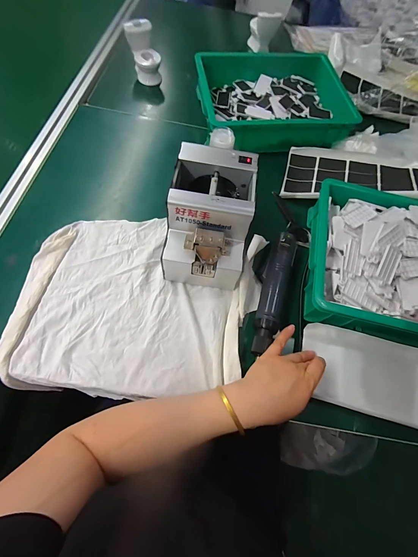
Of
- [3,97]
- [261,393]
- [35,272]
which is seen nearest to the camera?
[261,393]

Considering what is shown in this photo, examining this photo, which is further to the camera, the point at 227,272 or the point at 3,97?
the point at 3,97

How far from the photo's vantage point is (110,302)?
44.0cm

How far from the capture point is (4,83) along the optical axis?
1.315m

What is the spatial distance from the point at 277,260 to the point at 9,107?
1859 millimetres

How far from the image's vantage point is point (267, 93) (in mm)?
644

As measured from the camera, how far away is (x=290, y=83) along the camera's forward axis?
0.664 m

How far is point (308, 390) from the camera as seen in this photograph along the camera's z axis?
33.5cm

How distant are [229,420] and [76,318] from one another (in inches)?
11.11

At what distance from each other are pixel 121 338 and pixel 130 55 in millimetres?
729

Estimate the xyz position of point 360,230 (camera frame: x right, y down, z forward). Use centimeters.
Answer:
(25.8, -8.2, 45.0)

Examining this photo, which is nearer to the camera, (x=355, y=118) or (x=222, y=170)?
(x=222, y=170)

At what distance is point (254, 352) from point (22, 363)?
0.345 meters

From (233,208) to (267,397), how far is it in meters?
0.251

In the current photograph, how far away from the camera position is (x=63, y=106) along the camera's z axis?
2.055 ft

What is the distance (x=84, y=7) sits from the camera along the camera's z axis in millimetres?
1120

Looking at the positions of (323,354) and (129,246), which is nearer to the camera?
(323,354)

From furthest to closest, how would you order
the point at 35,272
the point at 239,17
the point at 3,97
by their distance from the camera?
the point at 3,97
the point at 239,17
the point at 35,272

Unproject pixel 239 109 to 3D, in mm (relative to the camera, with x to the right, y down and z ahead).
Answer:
(71, -400, 623)

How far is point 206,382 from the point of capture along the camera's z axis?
39.3 cm

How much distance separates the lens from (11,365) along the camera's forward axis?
0.383 meters

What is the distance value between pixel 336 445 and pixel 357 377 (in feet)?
1.664

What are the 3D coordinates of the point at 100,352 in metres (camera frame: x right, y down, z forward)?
(-0.166, 0.113, 0.405)
